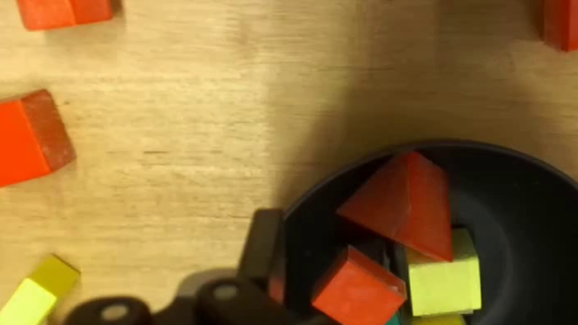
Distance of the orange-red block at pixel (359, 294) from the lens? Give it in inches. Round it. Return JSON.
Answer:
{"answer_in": 10}
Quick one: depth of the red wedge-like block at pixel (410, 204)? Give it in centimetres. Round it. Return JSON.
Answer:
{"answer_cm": 26}
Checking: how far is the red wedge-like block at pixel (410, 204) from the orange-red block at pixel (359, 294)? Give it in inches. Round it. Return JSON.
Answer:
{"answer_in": 2}
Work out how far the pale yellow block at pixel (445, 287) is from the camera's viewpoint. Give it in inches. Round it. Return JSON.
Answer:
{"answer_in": 11}
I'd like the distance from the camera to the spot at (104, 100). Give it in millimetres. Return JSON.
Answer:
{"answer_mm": 307}
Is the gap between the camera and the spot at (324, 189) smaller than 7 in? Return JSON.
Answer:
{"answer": false}
